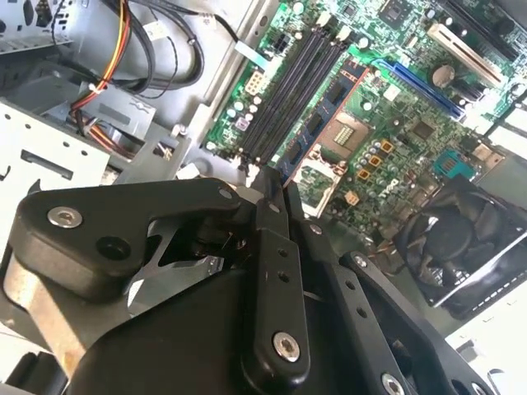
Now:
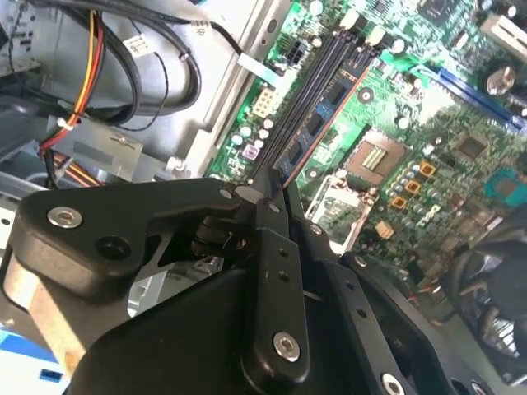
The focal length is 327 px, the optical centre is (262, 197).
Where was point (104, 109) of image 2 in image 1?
[123, 80]
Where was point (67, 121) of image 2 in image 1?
[97, 86]
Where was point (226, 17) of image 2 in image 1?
[227, 12]
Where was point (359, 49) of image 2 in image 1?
[332, 43]
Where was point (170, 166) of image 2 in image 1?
[174, 132]
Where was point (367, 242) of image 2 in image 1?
[337, 208]
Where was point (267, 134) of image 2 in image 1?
[256, 109]
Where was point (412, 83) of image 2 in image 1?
[373, 73]
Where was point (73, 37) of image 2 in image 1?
[103, 20]
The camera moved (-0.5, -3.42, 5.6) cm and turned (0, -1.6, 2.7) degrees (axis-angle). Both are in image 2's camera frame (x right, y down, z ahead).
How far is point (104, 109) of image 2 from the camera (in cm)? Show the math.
In image 1: (123, 80)
Lens distortion: small
Corrected for the turn = (123, 80) rotated by (0, 1.6, -2.7) degrees = (128, 88)
Parallax in x = 128 - 104 = 24 px
Pixels from centre = 128 - 262 = -134 px
Depth = (focal length · move right - pixels from centre · move ahead) / parallax = (327 · (-0.5) - (-134) · 5.6) / 24 = (-163.5 - (-750.4)) / 24 = 586.9 / 24 = 24.5 cm
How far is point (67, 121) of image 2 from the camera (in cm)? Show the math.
In image 1: (97, 86)
Lens distortion: small
Corrected for the turn = (97, 86) rotated by (0, 1.6, -2.7) degrees = (103, 95)
Parallax in x = 103 - 67 = 36 px
Pixels from centre = 103 - 262 = -159 px
Depth = (focal length · move right - pixels from centre · move ahead) / parallax = (327 · (-0.5) - (-159) · 5.6) / 36 = (-163.5 - (-890.4)) / 36 = 726.9 / 36 = 20.2 cm
